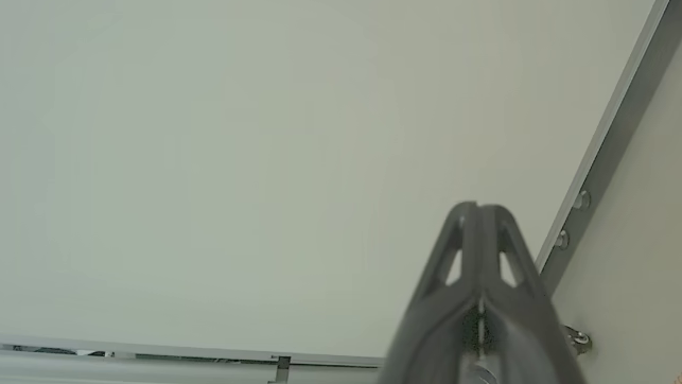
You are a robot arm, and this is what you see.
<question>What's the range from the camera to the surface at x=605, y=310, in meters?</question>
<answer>Approximately 0.769 meters.</answer>
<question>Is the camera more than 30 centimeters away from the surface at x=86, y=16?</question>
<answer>Yes.</answer>
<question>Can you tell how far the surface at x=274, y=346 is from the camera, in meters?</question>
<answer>Approximately 1.003 meters.</answer>
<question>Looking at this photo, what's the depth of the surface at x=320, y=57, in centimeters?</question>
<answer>Approximately 69.4 centimeters.</answer>
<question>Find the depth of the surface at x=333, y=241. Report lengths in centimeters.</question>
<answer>Approximately 86.4 centimeters.</answer>
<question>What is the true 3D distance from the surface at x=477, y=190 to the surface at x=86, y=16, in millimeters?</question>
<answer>Approximately 556 millimeters.</answer>
